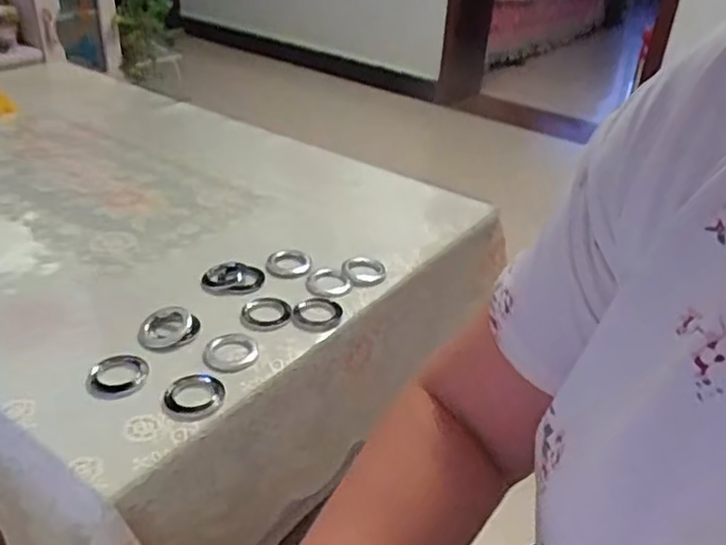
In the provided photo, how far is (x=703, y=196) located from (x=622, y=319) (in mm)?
61

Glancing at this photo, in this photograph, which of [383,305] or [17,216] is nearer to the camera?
[383,305]

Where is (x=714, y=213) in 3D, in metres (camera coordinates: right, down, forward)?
(0.131, -0.022, 0.249)

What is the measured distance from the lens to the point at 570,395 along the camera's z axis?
1.024ft

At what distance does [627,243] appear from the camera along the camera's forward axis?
28.3 cm

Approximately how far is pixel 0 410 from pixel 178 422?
0.191m

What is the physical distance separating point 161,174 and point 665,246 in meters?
1.076

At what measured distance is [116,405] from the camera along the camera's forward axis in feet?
2.345

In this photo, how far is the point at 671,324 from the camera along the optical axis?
0.852 feet

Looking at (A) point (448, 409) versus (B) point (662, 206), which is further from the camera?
(A) point (448, 409)

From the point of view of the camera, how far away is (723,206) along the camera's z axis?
0.247m

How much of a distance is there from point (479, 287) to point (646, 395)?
91.9cm

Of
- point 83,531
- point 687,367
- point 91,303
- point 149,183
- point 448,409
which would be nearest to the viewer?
point 687,367

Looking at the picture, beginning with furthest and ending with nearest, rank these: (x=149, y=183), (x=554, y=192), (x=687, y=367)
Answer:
1. (x=554, y=192)
2. (x=149, y=183)
3. (x=687, y=367)

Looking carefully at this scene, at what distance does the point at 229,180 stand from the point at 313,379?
490 mm

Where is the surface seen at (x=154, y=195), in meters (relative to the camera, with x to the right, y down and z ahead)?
(-0.357, -0.132, 1.143)

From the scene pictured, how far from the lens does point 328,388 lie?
859 millimetres

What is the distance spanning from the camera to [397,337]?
97.5 cm

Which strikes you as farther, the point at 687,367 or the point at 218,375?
the point at 218,375

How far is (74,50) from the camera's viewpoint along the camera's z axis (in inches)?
103.38

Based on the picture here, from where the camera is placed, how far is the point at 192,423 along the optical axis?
0.687m

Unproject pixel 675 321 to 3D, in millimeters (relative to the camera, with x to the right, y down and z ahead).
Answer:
(121, 19, 258)

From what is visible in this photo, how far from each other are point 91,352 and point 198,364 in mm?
159
